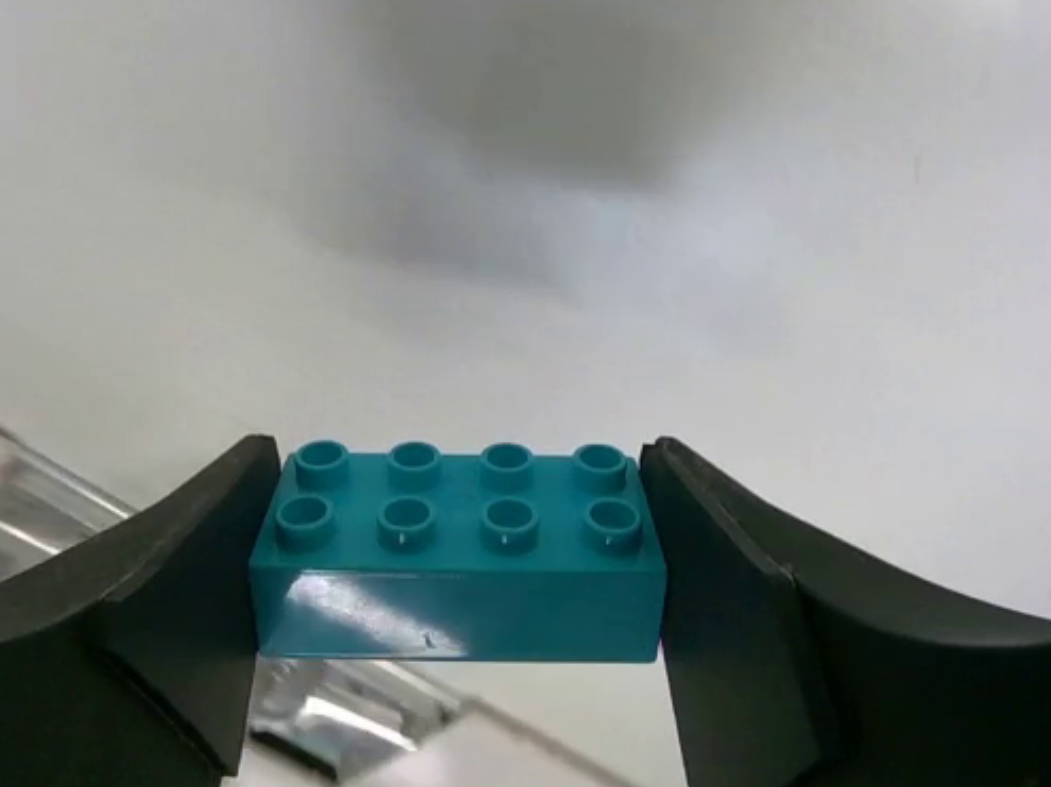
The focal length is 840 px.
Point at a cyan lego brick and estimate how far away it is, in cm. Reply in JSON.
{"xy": [505, 554], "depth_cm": 12.4}
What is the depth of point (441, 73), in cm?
18.0
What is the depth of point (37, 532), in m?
0.312
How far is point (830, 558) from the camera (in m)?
0.091
